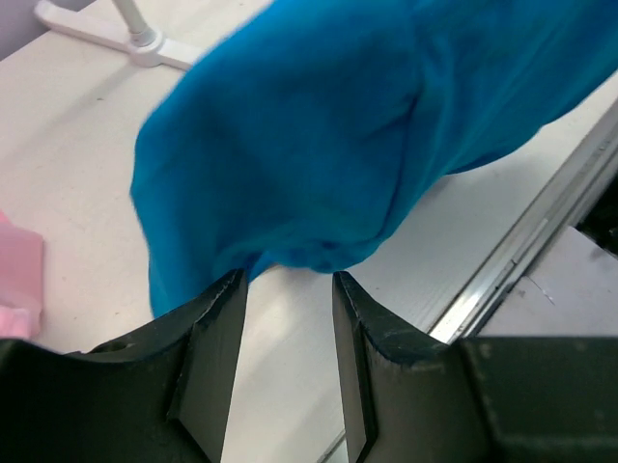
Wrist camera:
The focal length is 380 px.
point 301,422 or point 161,386 farther away:
Point 301,422
point 368,262 range from camera:
44.3 cm
front-most of point 324,341, point 135,46:
Point 324,341
